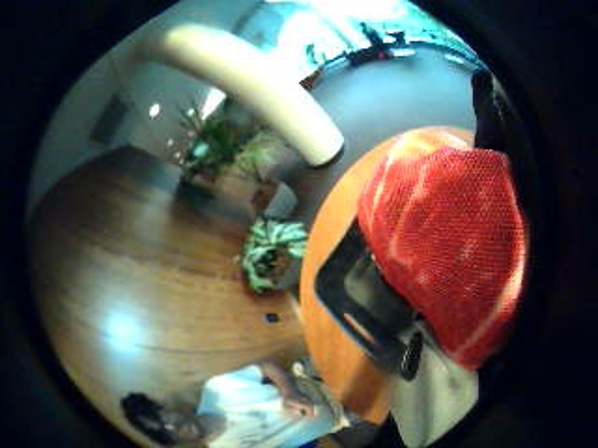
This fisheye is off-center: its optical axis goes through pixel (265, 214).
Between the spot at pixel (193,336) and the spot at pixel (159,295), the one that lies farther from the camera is the spot at pixel (159,295).
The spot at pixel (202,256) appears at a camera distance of 1.243 metres.
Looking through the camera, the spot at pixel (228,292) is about 1.040 metres away.
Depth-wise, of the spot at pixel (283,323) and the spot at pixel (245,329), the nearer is the spot at pixel (245,329).
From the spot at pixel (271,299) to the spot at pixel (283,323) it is 0.261 metres.
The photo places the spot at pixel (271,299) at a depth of 1.220 metres.
